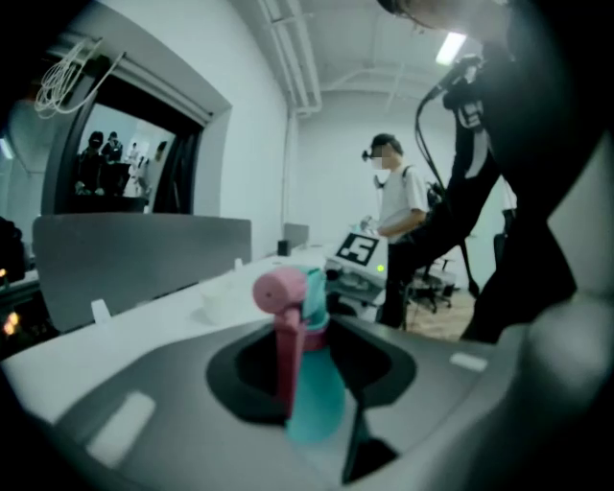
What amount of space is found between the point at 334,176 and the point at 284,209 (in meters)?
0.852

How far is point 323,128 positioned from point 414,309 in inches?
108.68

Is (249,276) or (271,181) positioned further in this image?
(271,181)

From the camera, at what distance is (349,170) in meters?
1.820

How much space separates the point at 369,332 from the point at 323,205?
1994 millimetres

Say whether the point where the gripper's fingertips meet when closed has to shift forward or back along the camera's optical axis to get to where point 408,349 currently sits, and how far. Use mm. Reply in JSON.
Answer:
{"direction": "back", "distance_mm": 63}

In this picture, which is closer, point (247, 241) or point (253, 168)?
point (247, 241)

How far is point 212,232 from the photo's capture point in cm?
49.0

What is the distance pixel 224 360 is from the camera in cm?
4.7

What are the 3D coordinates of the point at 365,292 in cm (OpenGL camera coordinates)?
(7.4, -5.9, -17.6)

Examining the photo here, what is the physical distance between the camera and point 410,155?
1613 mm

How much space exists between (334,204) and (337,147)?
85.7cm

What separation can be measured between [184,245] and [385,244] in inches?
21.22

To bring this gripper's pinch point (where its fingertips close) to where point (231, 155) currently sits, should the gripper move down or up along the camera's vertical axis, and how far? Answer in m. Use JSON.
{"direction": "up", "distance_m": 0.621}

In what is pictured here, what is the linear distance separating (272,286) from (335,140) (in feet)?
7.770

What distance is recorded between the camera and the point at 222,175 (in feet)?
2.319

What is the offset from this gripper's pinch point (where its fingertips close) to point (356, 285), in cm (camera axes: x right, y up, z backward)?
(5.5, 0.2, -7.1)

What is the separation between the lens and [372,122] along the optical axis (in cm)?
164.4

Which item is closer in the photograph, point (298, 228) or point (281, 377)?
point (281, 377)

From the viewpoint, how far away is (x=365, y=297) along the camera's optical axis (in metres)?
0.170

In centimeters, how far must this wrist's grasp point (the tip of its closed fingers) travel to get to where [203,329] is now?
29.0

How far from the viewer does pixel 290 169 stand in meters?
1.698

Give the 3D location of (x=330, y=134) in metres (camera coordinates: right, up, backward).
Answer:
(0.327, 1.646, -1.794)

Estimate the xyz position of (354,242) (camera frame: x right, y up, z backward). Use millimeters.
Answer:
(69, 7, -209)

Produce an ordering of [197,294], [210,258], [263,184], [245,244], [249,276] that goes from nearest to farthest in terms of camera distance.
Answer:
[197,294] → [210,258] → [249,276] → [245,244] → [263,184]

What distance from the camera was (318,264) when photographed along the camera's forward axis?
0.848 metres

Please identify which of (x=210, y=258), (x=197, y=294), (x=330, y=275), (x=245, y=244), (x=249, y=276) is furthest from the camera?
(x=245, y=244)
